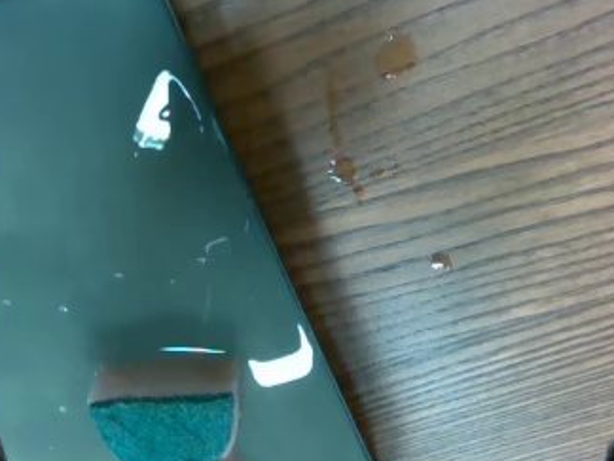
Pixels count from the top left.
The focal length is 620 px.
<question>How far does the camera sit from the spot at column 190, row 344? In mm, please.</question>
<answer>240 mm</answer>
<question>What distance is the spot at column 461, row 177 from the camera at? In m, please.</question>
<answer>0.220 m</answer>
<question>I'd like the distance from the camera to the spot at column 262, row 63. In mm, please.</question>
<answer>201 mm</answer>
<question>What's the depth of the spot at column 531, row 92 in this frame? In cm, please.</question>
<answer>20.9 cm</answer>
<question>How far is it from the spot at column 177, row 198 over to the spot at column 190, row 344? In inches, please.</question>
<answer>2.4 in</answer>
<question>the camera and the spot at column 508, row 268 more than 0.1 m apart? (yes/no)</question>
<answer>yes</answer>
